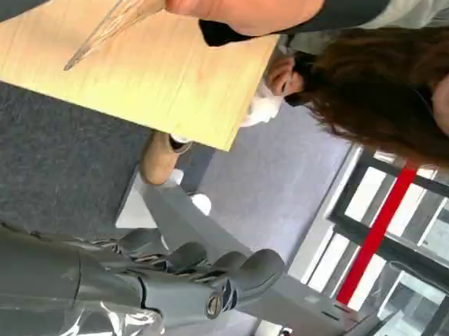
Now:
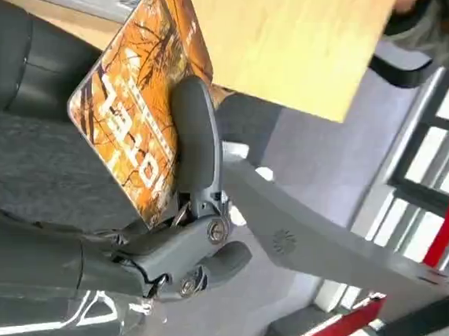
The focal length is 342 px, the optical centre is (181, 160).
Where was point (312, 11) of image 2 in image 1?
[178, 33]
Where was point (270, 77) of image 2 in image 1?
[132, 95]
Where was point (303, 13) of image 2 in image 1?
[167, 34]
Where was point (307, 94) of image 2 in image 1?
[181, 117]
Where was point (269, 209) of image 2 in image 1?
[193, 237]
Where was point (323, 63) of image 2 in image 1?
[199, 88]
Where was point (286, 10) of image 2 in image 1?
[144, 28]
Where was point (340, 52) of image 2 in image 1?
[218, 78]
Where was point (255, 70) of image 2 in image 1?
[111, 85]
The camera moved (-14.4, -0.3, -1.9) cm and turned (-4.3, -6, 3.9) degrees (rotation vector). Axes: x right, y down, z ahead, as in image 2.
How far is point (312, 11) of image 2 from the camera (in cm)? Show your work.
In image 1: (178, 33)
Lens distortion: small
Corrected for the turn = (178, 33) rotated by (4.3, 6, -3.9) degrees = (205, 2)
Shift in x = 205 − 312 = -107 px
Pixels from centre = 205 − 181 = 24 px
Depth = (focal length × move right − pixels from centre × move ahead) ÷ shift = (342 × (-14.4) − 24 × (-1.9)) ÷ (-107) = (-4924.8 − (-45.6)) ÷ (-107) = -4879.2 ÷ (-107) = 45.6 cm
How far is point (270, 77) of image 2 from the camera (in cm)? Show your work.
In image 1: (132, 95)
Lens distortion: small
Corrected for the turn = (132, 95) rotated by (4.3, 6, -3.9) degrees = (162, 71)
Shift in x = 162 − 270 = -108 px
Pixels from centre = 162 − 181 = -19 px
Depth = (focal length × move right − pixels from centre × move ahead) ÷ shift = (342 × (-14.4) − (-19) × (-1.9)) ÷ (-108) = (-4924.8 − 36.1) ÷ (-108) = -4960.9 ÷ (-108) = 45.9 cm
